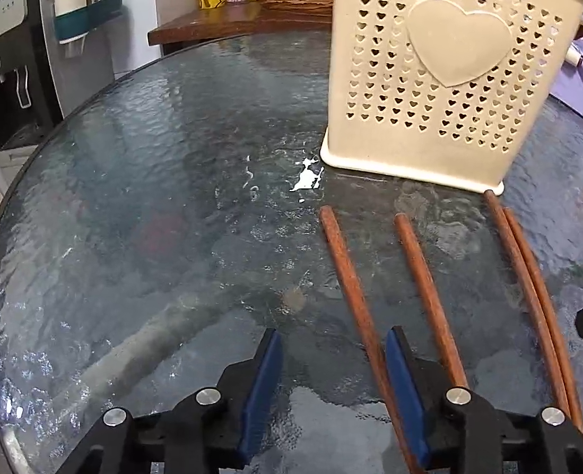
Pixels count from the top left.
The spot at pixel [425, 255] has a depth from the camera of 163 mm.
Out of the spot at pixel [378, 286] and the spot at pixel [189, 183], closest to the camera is the spot at pixel [378, 286].
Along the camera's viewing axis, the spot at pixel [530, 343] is 123 mm out.
